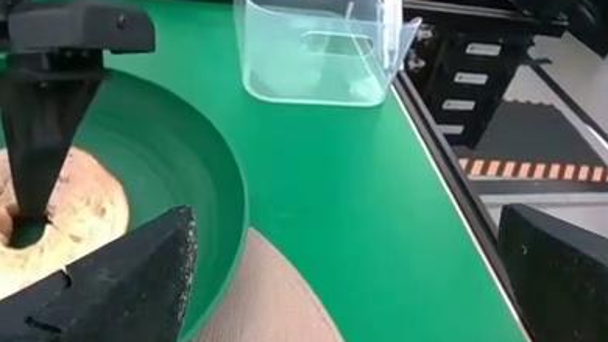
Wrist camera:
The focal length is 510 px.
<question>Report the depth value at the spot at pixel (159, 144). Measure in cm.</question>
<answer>32.4</answer>
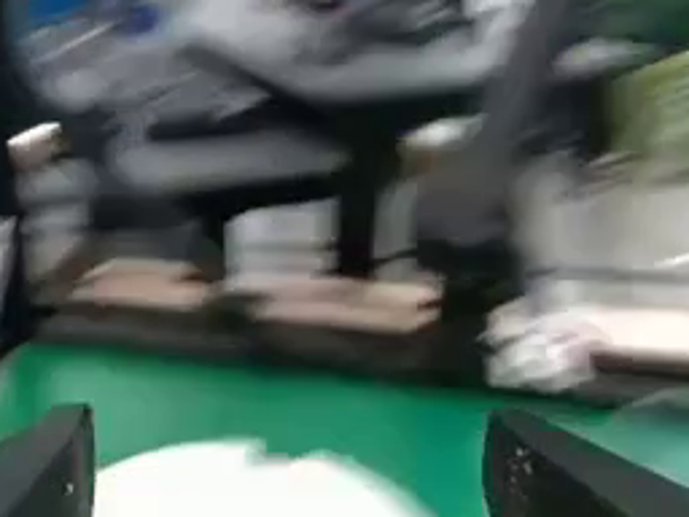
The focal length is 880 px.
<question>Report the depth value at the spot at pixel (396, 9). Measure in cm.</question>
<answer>131.6</answer>
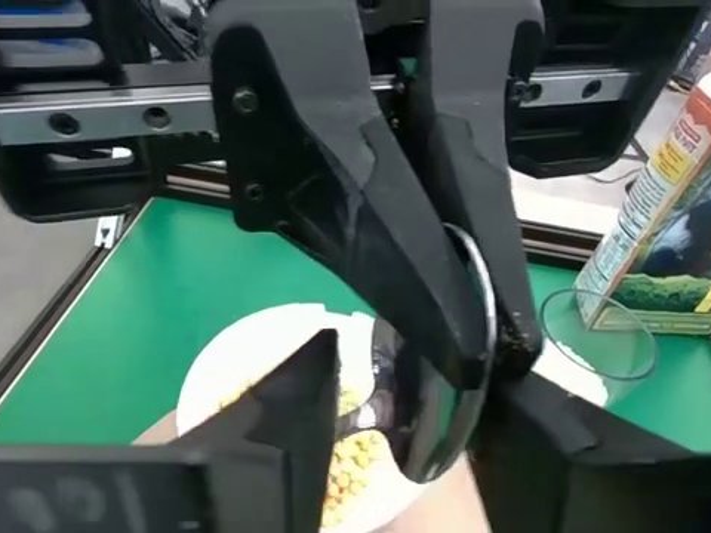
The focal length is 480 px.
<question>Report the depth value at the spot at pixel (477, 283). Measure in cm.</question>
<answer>8.3</answer>
